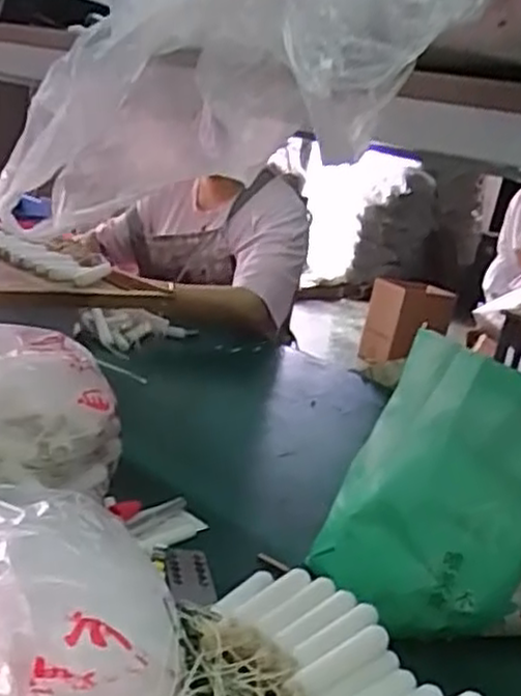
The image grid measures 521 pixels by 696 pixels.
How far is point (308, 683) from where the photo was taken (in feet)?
1.620

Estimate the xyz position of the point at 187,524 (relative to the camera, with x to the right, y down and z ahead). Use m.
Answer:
(-0.071, 0.174, 0.745)

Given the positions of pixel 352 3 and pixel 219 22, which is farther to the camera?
pixel 219 22

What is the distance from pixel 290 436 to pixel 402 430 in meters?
0.416

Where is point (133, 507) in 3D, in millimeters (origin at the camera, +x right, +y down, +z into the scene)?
(-126, 157, 745)

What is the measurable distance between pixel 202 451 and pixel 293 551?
283mm

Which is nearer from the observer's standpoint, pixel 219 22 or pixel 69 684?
pixel 69 684

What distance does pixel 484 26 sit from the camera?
41.9 cm

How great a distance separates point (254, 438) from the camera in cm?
105.3

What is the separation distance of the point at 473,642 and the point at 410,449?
0.180 m

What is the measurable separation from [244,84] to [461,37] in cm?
15.2

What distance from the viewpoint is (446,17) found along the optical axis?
41.0 cm

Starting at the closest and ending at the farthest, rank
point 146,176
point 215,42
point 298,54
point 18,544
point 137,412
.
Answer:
1. point 298,54
2. point 18,544
3. point 215,42
4. point 146,176
5. point 137,412

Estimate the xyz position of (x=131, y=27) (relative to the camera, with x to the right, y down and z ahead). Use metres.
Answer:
(-0.093, -0.230, 0.554)

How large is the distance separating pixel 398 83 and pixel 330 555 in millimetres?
407

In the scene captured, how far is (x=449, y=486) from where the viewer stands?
591 millimetres

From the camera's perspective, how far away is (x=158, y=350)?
1386 millimetres

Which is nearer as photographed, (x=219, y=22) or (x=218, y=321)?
(x=219, y=22)

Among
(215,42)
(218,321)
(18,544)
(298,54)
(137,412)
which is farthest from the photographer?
(218,321)

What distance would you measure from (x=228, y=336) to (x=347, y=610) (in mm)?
903

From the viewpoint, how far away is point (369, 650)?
1.763 feet

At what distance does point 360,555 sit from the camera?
0.639 meters

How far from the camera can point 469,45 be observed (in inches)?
16.66
